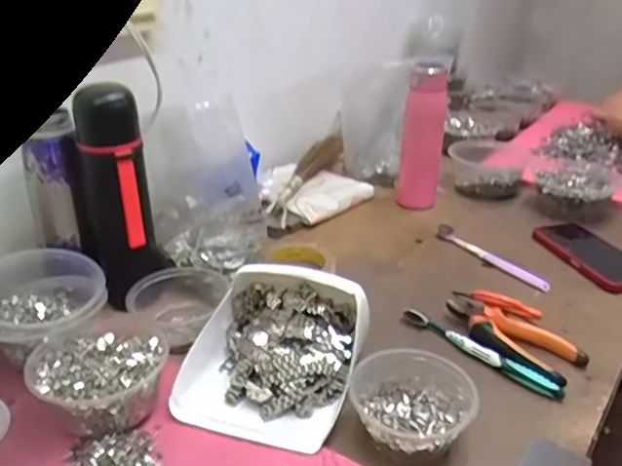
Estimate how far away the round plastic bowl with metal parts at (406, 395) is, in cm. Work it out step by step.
Edge pixels: (350, 401), (479, 401)
Actual size across the line of sight: about 11.2 cm
Size in the image = 479 - 350 = 129 px
Focal length: about 600 px
Depth = focal length * actual size / size in the image = 600 * 11.2 / 129 = 52.1 cm
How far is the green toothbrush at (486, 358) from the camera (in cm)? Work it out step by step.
Edge pixels: (404, 310), (563, 396)
Actual size across the line of sight: about 18.8 cm
Size in the image = sqrt((563 - 404)^2 + (396 - 310)^2) = 181 px
Depth = focal length * actual size / size in the image = 600 * 18.8 / 181 = 62.3 cm
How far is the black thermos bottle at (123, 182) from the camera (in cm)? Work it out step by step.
Edge pixels: (75, 94), (125, 309)
Actual size across the line of sight: about 23.9 cm
Size in the image = sqrt((125 - 75)^2 + (309 - 94)^2) = 221 px
Depth = focal length * actual size / size in the image = 600 * 23.9 / 221 = 64.9 cm
